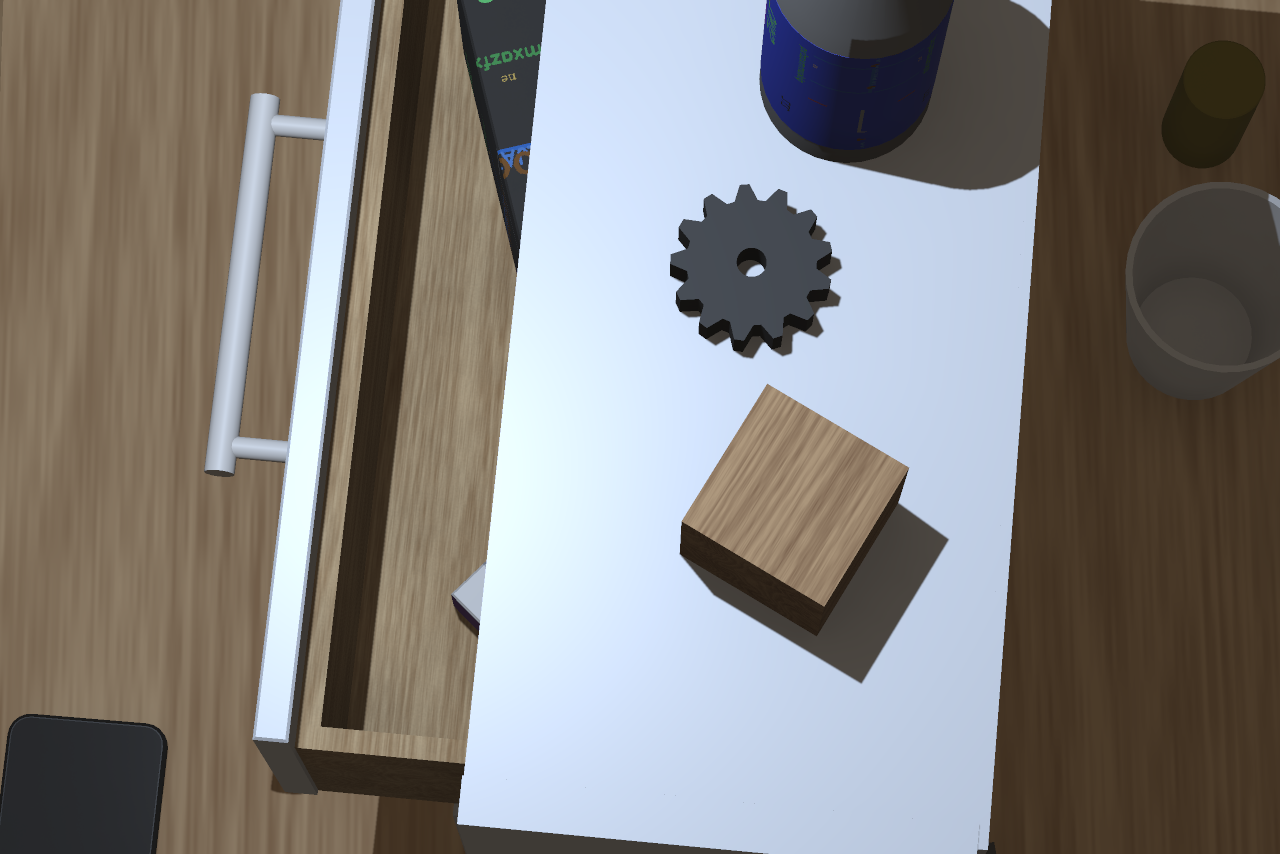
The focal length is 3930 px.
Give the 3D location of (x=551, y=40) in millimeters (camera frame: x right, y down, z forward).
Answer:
(-30, -133, 1352)

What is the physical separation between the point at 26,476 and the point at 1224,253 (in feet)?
1.807

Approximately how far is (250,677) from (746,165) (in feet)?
1.677

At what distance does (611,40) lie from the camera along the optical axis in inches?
53.21

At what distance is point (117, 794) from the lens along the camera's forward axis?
1.740 metres

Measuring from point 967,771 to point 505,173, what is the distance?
27.0 cm

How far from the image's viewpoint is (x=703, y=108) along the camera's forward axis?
1346 millimetres

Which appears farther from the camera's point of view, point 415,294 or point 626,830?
point 415,294

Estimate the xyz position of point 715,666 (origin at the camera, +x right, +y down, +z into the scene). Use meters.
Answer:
(0.025, 0.079, 1.302)

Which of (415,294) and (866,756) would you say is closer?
(866,756)

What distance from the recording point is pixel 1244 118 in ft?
5.745

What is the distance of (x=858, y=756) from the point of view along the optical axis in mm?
1295

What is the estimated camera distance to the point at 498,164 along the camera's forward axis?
1.405 metres

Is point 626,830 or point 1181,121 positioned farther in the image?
point 1181,121

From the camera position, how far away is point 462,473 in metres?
1.463

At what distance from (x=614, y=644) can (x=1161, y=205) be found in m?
0.495

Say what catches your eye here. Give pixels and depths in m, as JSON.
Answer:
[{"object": "cylinder", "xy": [1213, 104], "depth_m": 1.744}, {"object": "cup", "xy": [1205, 289], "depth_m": 1.799}]

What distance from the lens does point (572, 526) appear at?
131.2cm
